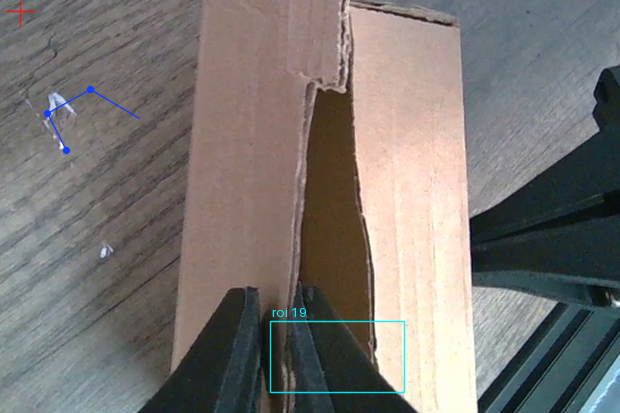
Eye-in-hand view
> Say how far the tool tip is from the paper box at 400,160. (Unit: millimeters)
68
